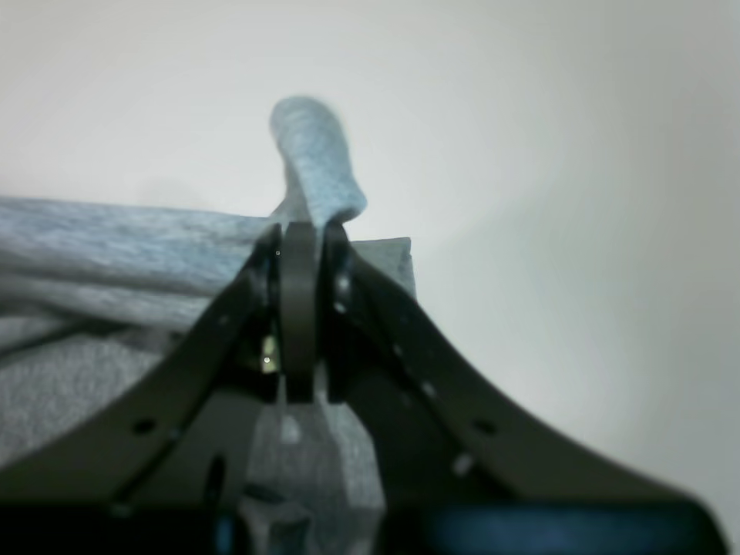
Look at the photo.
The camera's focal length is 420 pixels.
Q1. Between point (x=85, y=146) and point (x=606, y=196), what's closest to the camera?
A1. point (x=85, y=146)

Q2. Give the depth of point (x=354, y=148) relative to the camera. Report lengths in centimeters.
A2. about 24.5 centimetres

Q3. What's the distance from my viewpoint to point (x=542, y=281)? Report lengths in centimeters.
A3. about 25.4 centimetres

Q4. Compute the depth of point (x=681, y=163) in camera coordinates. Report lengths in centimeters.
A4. about 28.4 centimetres

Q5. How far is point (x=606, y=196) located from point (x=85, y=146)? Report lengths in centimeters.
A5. about 30.3 centimetres

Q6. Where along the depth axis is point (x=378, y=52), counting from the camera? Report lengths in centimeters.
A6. about 25.9 centimetres

